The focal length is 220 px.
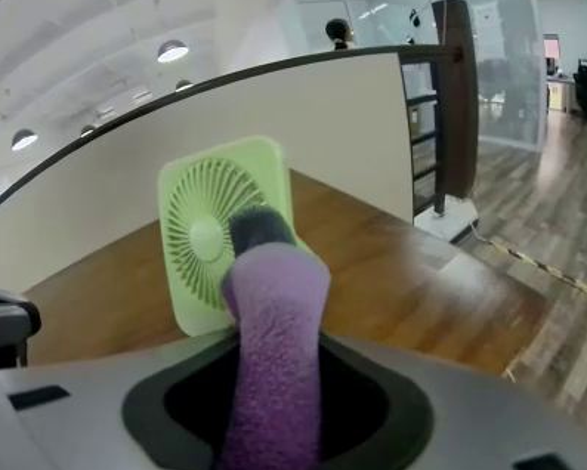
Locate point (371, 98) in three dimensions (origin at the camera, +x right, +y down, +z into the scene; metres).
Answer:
(0.256, -0.435, 0.621)

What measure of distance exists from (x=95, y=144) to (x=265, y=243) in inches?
22.82

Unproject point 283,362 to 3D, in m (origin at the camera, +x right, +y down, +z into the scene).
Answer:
(-0.003, 0.046, 0.075)

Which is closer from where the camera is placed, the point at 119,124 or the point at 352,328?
the point at 352,328

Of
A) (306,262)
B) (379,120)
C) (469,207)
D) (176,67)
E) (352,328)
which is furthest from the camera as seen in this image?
(176,67)

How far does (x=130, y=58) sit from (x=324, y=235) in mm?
5551

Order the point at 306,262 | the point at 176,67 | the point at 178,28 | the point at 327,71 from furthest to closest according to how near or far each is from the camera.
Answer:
the point at 176,67 > the point at 178,28 > the point at 327,71 > the point at 306,262

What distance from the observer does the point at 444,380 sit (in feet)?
0.188

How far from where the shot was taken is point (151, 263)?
347 mm

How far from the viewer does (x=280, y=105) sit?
53.4 cm

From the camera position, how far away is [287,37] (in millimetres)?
2327

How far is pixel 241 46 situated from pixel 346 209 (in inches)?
166.83

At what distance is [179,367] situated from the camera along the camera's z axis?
0.067 m

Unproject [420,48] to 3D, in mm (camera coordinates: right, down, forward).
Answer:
(535, -756, 669)

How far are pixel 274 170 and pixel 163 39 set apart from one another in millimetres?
5296

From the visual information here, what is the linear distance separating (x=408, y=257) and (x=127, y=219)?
62.3 centimetres

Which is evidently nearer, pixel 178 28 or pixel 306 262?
pixel 306 262

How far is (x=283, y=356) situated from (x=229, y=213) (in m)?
0.099

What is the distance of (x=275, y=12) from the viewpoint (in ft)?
6.876

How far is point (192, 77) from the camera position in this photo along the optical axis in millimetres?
4057

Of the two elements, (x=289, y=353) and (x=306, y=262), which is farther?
(x=306, y=262)

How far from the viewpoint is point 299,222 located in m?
0.330

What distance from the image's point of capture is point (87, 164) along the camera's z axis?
0.406 metres
